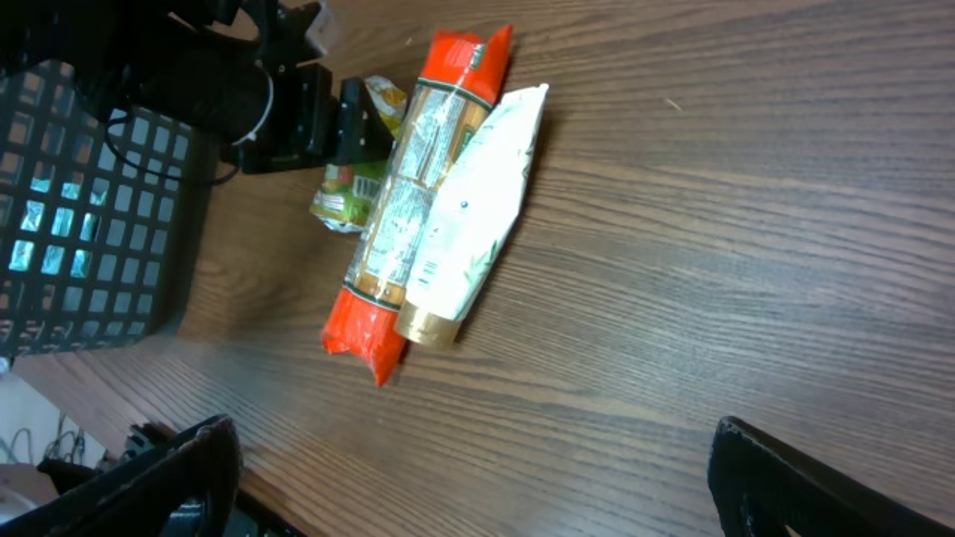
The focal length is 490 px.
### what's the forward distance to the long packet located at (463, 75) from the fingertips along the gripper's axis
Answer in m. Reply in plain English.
The long packet located at (463, 75) lies ahead of the gripper tips, along the gripper axis, by 0.342 m.

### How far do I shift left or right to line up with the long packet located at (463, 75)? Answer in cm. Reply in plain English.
The left-right offset of the long packet located at (463, 75) with respect to the end effector is 1.0 cm to the left.

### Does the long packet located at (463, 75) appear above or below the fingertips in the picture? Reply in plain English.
In the picture, the long packet located at (463, 75) is above the fingertips.

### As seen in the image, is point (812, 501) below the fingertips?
Yes.

